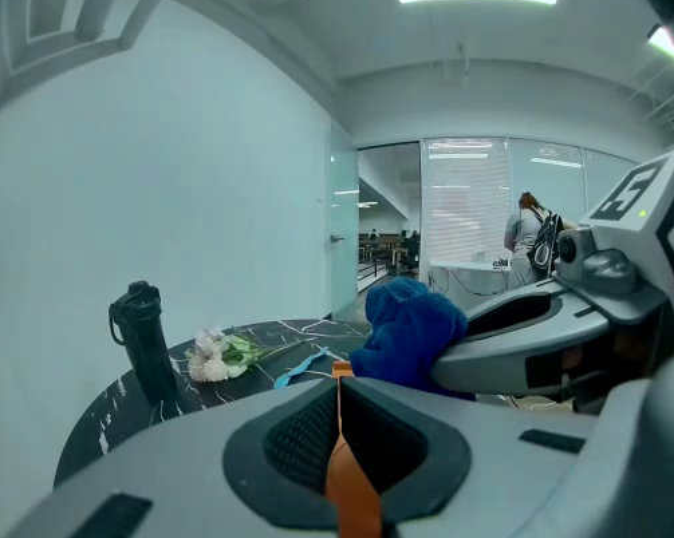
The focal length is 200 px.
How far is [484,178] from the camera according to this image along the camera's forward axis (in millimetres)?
2133

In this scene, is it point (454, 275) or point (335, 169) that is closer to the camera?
point (454, 275)

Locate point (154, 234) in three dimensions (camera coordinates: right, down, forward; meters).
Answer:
(-0.832, -0.163, 0.734)

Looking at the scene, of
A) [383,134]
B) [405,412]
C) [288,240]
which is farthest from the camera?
[383,134]

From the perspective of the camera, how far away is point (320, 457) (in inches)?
2.98

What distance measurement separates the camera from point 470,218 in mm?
2298

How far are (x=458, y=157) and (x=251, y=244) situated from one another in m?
2.68

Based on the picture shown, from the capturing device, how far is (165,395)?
0.891ft

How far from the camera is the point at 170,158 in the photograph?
2.483 ft

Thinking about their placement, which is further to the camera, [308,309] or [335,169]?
[335,169]

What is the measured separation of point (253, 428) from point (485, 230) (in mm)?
2946

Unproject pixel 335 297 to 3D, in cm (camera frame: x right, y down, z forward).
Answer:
(-1.5, 33.5, 232.3)

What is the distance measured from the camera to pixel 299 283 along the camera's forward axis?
1755 millimetres

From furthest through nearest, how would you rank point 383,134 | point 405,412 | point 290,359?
point 383,134
point 290,359
point 405,412

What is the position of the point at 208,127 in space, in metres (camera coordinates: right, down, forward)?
(-0.728, -0.815, 0.908)

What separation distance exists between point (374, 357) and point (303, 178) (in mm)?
1879

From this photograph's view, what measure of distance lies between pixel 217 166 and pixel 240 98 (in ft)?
1.86

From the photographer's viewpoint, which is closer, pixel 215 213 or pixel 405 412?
pixel 405 412

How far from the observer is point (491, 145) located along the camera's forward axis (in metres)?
1.99

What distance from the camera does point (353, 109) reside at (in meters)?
2.52

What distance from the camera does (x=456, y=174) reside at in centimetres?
229.3

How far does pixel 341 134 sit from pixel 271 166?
1.49 meters

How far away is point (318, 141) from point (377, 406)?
234.7cm
